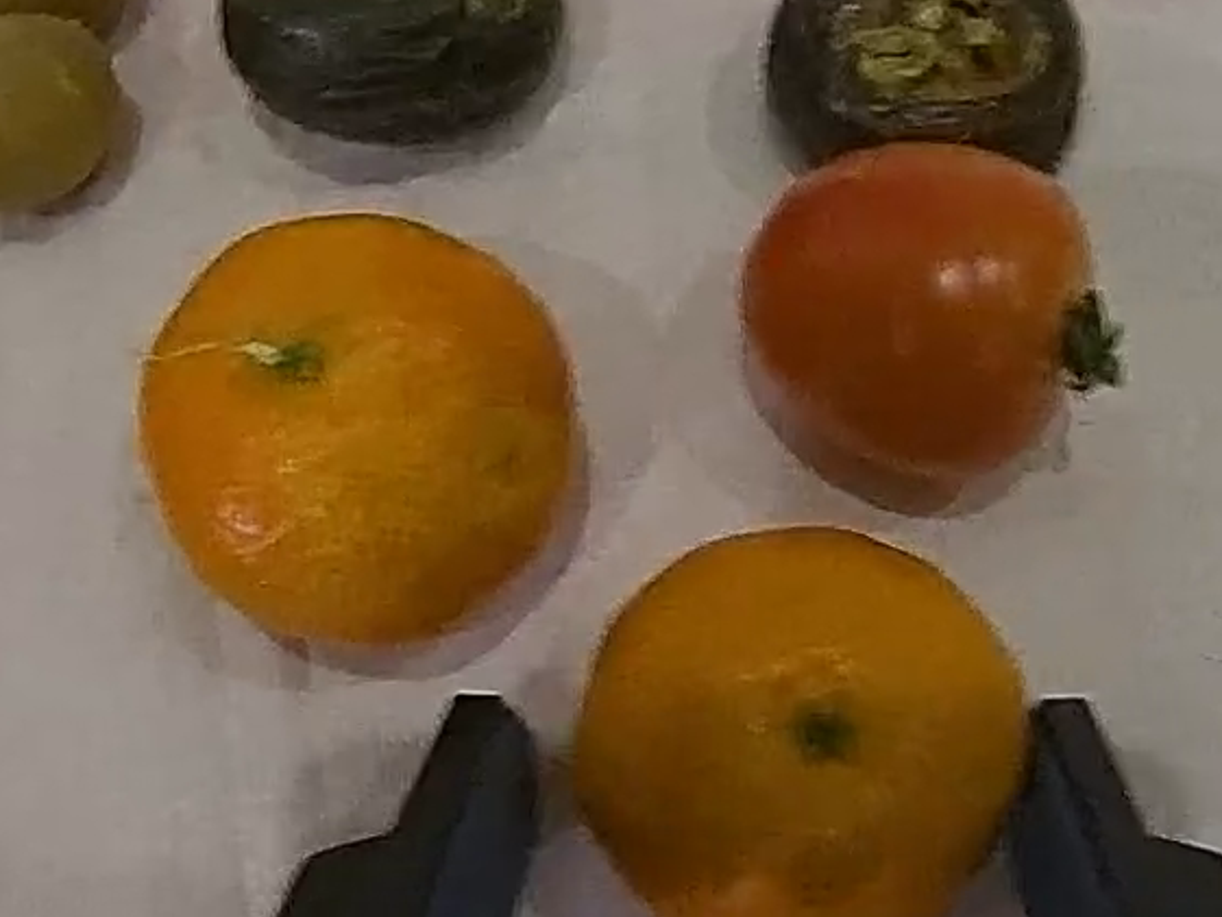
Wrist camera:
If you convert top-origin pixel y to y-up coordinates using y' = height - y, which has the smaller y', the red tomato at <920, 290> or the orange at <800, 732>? the orange
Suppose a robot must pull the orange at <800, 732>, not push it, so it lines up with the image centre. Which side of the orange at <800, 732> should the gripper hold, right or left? left
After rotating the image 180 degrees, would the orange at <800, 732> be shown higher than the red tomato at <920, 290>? yes
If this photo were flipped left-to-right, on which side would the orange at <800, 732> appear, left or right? left
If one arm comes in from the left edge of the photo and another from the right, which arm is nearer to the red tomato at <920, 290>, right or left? right
